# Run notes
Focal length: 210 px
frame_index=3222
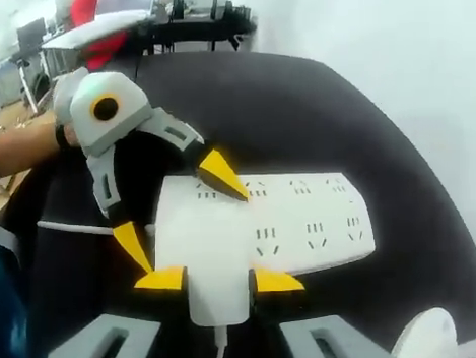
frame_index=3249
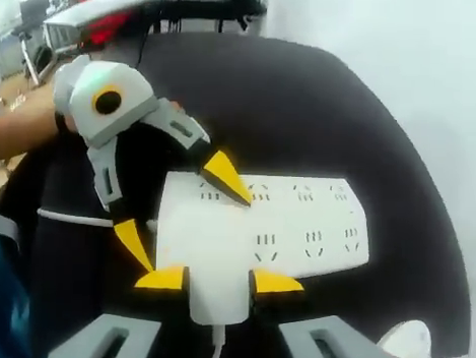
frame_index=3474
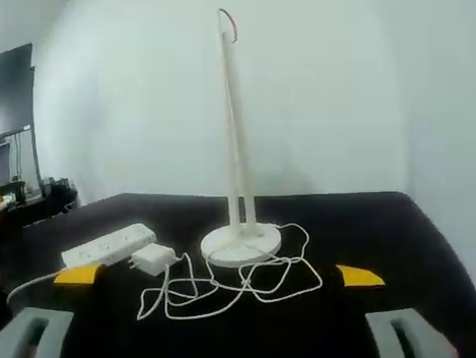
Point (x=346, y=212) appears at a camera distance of 0.454 m.
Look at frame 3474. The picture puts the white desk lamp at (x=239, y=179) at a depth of 0.368 m.
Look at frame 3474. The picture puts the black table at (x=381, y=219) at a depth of 0.377 m.
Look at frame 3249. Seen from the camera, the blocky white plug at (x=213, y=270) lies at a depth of 0.141 m.
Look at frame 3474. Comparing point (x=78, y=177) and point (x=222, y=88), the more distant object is point (x=78, y=177).
